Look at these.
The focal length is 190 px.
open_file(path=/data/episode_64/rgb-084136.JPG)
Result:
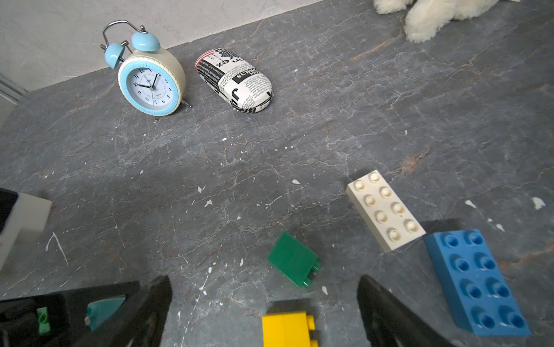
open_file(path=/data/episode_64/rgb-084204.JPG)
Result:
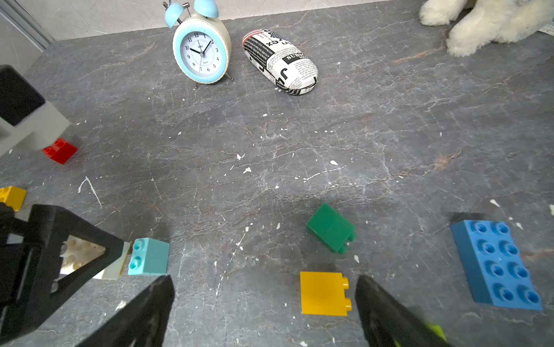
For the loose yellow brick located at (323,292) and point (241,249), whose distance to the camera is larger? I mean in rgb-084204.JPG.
Between the loose yellow brick located at (323,292) and point (241,249), the one lying at greater depth is point (241,249).
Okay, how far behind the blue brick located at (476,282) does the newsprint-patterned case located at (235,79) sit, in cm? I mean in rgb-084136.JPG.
Subtracting the depth of the blue brick located at (476,282) from that of the newsprint-patterned case located at (235,79) gives 12.9 centimetres.
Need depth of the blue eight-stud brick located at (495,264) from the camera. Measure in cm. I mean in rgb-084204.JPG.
The z-distance from the camera to the blue eight-stud brick located at (495,264) is 15.9 centimetres.
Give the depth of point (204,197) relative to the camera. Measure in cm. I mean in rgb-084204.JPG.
From where the picture was taken, point (204,197) is about 25.2 centimetres away.
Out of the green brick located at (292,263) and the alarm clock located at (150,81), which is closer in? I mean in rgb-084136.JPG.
Looking at the green brick located at (292,263) and the alarm clock located at (150,81), what sits nearer the lens is the green brick.
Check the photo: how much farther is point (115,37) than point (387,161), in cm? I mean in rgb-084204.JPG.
Seen from the camera, point (115,37) lies further off than point (387,161) by about 23.3 centimetres.
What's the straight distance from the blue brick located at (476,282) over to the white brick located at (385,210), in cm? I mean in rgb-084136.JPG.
The 3D distance between the blue brick located at (476,282) and the white brick located at (385,210) comes to 7.1 centimetres.
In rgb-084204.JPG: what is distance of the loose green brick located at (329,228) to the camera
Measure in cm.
The loose green brick located at (329,228) is at a depth of 19.8 centimetres.
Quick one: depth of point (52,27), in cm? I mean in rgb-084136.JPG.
The distance from the camera to point (52,27) is 42.2 centimetres.
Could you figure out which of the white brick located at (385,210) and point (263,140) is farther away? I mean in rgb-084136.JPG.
In terms of distance to the camera, between the white brick located at (385,210) and point (263,140) the larger belongs to point (263,140).
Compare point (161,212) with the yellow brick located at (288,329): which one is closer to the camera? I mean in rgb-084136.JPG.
From the camera's viewpoint, the closer of point (161,212) and the yellow brick located at (288,329) is the yellow brick located at (288,329).
